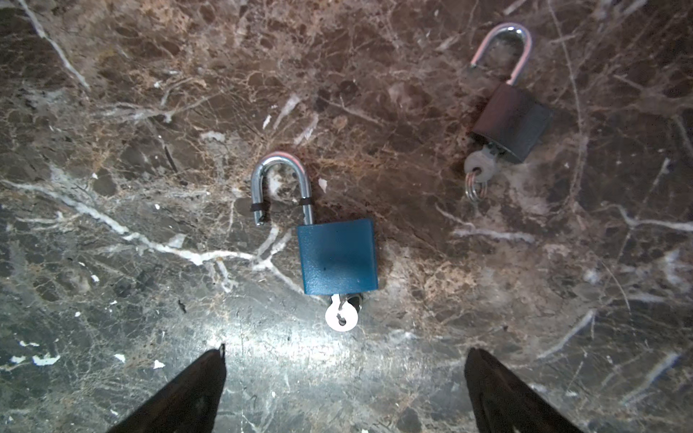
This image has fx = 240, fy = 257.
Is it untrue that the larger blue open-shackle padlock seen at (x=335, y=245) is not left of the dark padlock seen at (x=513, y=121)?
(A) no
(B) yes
(B) yes
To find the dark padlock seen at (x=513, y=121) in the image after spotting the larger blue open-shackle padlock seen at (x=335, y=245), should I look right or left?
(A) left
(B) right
(B) right
